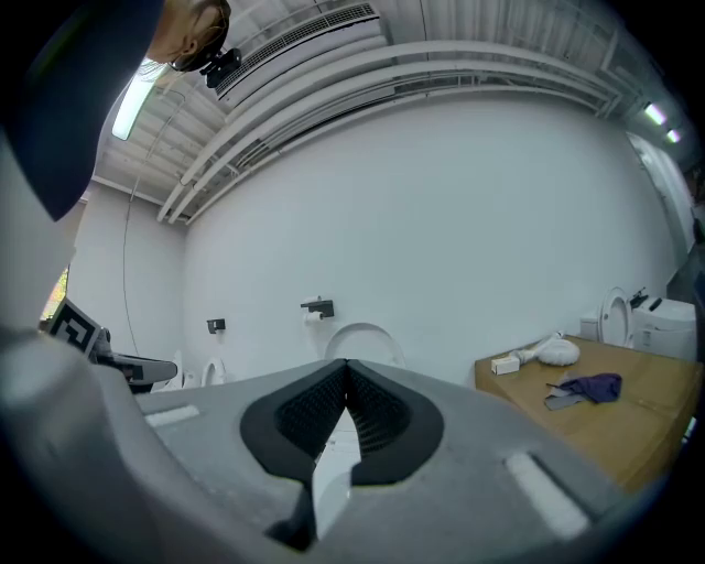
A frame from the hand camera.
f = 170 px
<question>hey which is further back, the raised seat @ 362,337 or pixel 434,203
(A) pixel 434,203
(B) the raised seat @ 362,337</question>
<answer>A</answer>
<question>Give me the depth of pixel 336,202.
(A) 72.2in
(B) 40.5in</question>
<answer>B</answer>
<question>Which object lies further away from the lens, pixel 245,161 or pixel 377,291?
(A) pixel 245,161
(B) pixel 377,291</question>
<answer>A</answer>
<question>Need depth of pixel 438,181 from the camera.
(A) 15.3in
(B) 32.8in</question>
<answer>B</answer>
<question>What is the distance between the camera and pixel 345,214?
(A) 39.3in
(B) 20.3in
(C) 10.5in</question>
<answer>A</answer>
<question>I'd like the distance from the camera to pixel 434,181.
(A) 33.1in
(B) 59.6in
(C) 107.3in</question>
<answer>A</answer>
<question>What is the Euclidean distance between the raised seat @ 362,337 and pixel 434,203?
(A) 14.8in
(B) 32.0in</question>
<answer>B</answer>
